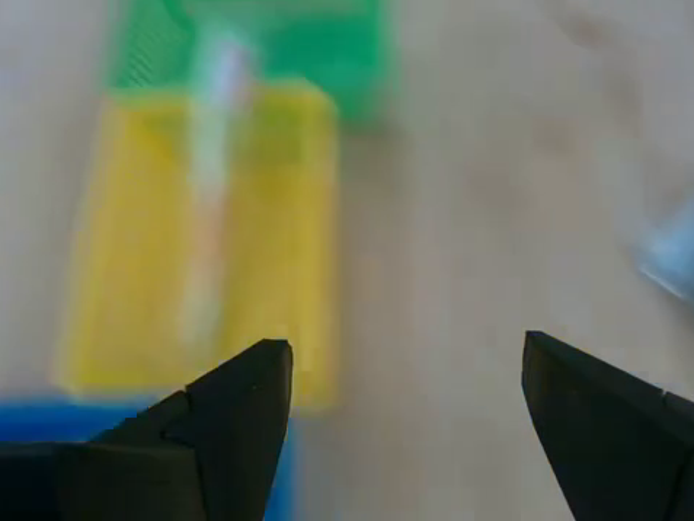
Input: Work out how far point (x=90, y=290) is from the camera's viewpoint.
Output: About 216 millimetres.
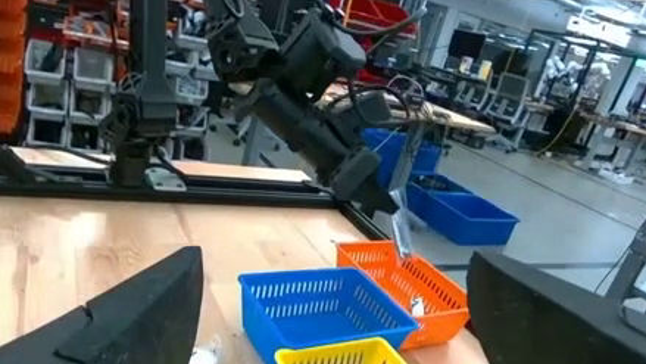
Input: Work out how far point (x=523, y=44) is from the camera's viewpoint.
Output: About 5743 millimetres.
